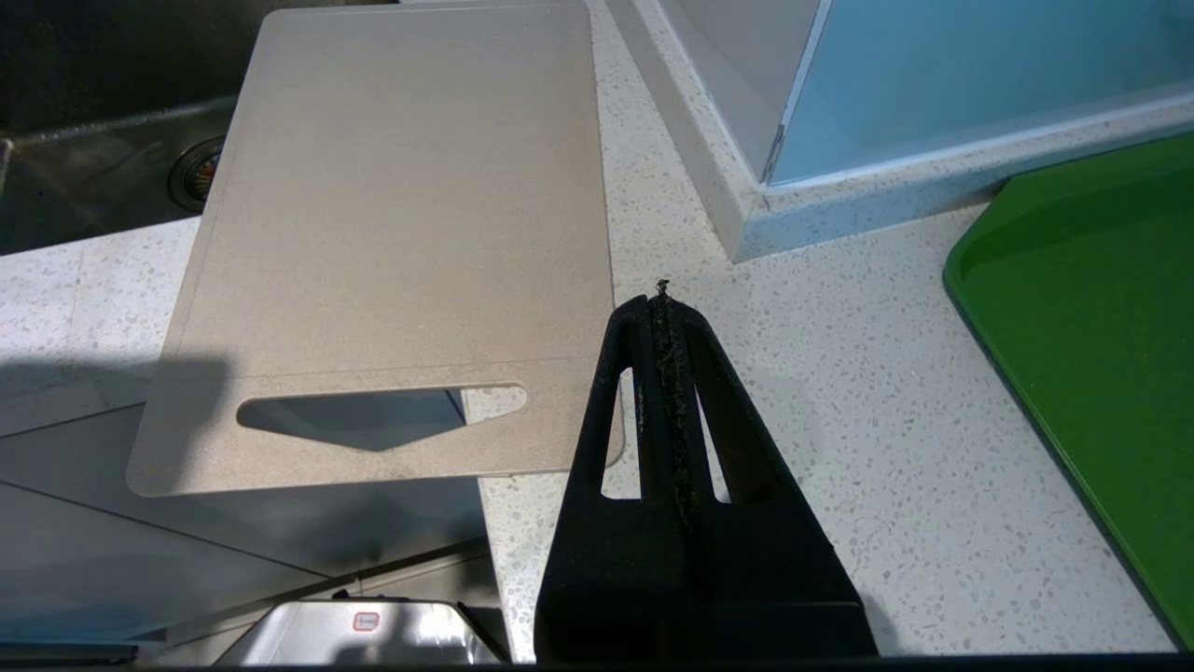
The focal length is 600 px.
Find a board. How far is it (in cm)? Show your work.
Position in the image: (401, 234)
Endpoints: (190, 255), (606, 231)
Size in the image = sqrt((606 - 190)**2 + (255 - 231)**2) = 417 px
True size ~ 24.2 cm
Depth = focal length * true size / size in the image = 600 * 24.2 / 417 = 34.8 cm
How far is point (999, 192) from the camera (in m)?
0.358
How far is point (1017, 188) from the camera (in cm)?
33.8
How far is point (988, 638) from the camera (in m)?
0.254
